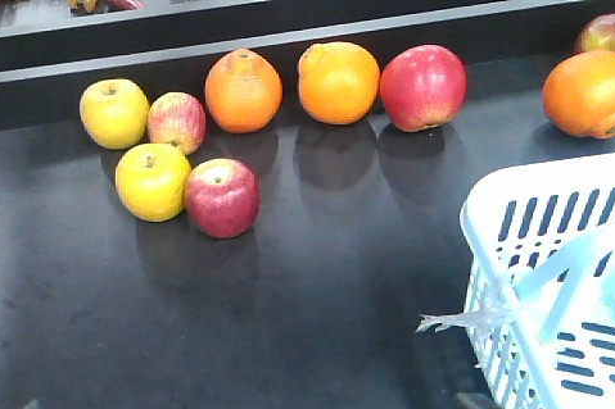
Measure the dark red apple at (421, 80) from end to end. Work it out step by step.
Real span ≈ 8.7 cm
Opposite edges: (406, 50), (443, 124)
Span in pixels = √((443 - 406)² + (124 - 50)²) = 83 px
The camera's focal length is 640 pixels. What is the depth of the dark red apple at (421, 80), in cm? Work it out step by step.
Depth = focal length × real span / span in pixels = 640 × 8.7 / 83 = 67.1 cm
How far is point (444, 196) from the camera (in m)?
0.666
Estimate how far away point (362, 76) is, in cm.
69.8
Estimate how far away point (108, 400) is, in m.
0.543
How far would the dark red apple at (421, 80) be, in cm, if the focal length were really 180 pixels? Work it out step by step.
Depth = focal length × real span / span in pixels = 180 × 8.7 / 83 = 18.9 cm
